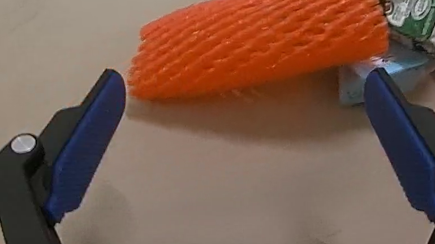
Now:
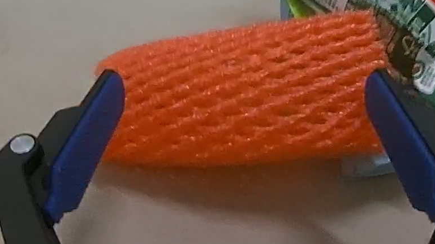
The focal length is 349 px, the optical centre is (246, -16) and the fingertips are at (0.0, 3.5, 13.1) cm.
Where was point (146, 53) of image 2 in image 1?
[167, 20]
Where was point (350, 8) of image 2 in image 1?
out of view
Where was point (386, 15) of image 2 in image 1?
out of view
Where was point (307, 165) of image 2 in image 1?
[305, 84]
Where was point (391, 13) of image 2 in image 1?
out of view
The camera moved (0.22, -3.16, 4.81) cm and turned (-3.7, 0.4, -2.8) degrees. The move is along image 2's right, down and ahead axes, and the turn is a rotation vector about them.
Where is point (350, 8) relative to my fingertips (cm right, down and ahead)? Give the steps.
Same point in image 1: out of view, so can't triangulate
Depth by eye ≈ 15.9 cm
Right of the camera ≈ 4.9 cm
Down from the camera ≈ 1.1 cm
From the fingertips = (right, down, depth) − fingertips = (4.9, 1.1, 15.9) − (0.0, 3.5, 13.1) = (4.9, -2.4, 2.8) cm
Between the fingers? no
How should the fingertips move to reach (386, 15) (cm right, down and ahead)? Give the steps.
Same point in image 1: out of view, so can't triangulate
Depth by eye ≈ 14.7 cm
Right of the camera ≈ 6.3 cm
Down from the camera ≈ 1.4 cm
From the fingertips = (right, down, depth) − fingertips = (6.3, 1.4, 14.7) − (0.0, 3.5, 13.1) = (6.3, -2.1, 1.6) cm
Between the fingers? no
